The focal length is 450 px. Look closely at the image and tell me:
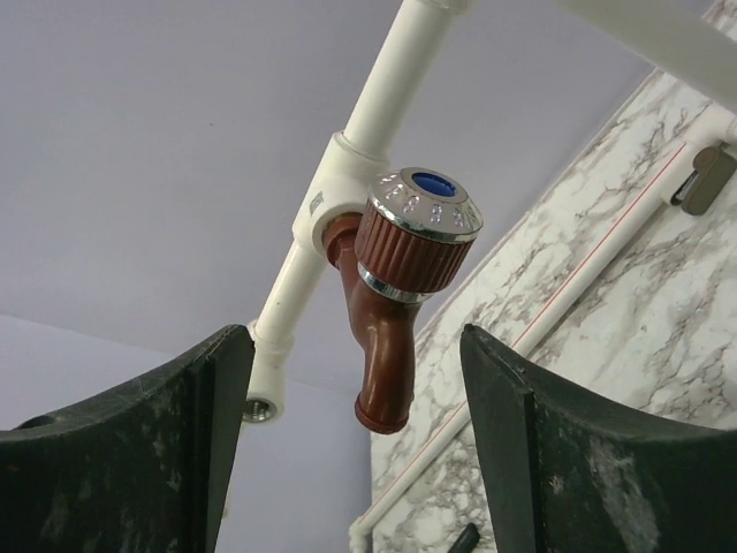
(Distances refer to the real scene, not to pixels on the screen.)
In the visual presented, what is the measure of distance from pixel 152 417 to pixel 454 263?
93 mm

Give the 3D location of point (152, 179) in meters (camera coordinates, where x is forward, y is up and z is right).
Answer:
(0.665, 0.149, -0.325)

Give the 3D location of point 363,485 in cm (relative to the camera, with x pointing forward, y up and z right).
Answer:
(97.6, -44.7, -1.9)

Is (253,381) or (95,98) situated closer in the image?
(253,381)

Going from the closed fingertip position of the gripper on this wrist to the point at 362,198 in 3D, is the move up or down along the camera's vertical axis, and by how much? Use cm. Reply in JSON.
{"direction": "up", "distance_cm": 5.7}

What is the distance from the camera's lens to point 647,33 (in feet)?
0.691

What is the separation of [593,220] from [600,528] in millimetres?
596

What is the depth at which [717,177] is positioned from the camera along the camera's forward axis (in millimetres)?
436

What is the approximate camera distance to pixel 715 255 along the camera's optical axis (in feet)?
1.403

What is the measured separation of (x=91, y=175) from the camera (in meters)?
0.656

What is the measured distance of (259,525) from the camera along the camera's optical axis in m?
0.830

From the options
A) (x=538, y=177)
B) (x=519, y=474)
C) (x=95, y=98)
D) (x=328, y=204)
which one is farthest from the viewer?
(x=538, y=177)

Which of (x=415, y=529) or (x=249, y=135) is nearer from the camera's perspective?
(x=249, y=135)

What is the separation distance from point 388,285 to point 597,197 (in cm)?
54.9

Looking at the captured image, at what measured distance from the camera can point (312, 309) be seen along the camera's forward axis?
35.29 inches

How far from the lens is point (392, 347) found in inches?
6.00

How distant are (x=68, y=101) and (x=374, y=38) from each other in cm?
40.4

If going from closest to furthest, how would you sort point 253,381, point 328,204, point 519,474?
point 519,474, point 328,204, point 253,381

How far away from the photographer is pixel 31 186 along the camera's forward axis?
66.5 centimetres

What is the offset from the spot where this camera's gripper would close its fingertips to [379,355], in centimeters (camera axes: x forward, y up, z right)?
(0.3, -0.6, 0.8)

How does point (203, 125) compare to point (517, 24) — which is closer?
point (517, 24)

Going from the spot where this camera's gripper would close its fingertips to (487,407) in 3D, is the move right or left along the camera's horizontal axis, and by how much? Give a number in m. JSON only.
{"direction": "right", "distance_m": 0.035}

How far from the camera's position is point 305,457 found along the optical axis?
0.960 meters

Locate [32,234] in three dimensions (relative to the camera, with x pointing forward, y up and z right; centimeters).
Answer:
(72.7, 7.4, -55.3)

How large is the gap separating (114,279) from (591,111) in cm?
82.3

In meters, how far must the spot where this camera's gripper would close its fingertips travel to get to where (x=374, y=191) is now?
0.048

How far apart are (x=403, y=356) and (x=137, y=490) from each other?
0.091 meters
